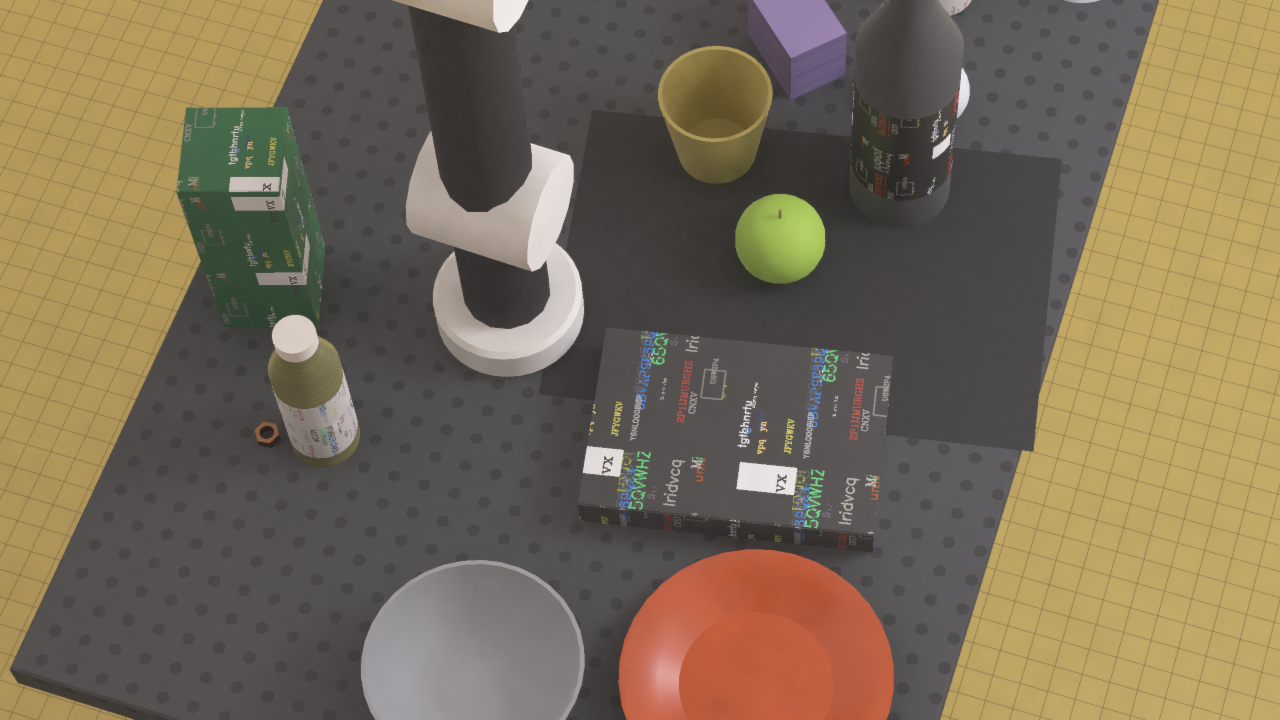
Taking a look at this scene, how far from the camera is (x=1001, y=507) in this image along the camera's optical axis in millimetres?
2023

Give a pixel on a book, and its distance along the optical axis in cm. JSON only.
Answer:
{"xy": [737, 439], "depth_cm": 202.5}

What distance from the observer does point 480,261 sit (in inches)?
78.12

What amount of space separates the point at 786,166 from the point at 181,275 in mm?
1248

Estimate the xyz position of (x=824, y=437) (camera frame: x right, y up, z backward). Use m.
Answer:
(0.132, -0.055, -2.022)

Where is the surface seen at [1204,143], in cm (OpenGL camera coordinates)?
(65.0, 24.9, -326.2)

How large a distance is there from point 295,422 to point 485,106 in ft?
1.028

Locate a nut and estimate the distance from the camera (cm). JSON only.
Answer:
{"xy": [265, 428], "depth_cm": 207.2}

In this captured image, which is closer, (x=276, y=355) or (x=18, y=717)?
(x=276, y=355)

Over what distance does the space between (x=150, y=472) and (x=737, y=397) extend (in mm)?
431

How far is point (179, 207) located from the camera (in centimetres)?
328.0

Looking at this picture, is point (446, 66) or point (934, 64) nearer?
point (446, 66)

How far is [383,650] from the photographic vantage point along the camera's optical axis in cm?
195.9

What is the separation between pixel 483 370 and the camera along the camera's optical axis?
208.2 cm

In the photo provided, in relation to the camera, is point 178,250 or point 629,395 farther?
point 178,250

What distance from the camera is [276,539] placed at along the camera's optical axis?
2034 millimetres

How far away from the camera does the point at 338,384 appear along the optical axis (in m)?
1.980

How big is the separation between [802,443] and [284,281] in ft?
1.289

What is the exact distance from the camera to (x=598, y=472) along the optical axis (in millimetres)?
2017
